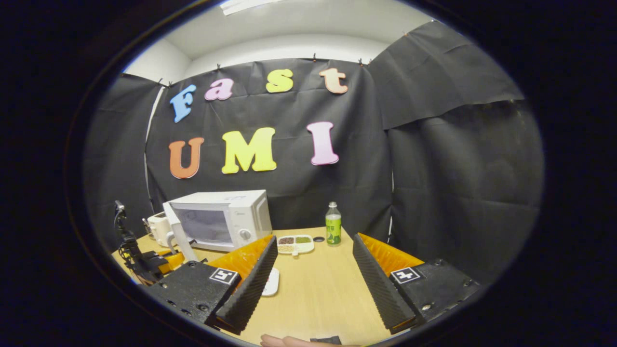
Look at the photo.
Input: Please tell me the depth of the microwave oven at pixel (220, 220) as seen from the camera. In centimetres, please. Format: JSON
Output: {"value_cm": 69.8}
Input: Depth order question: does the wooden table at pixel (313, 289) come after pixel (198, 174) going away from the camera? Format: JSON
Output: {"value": false}
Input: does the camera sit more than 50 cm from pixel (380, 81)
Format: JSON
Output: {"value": true}
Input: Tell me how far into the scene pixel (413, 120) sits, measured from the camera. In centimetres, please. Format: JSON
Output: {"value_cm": 61.7}
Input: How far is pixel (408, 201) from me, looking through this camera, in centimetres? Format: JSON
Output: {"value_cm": 71.7}
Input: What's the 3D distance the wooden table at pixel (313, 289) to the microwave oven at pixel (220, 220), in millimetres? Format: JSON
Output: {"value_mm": 633}
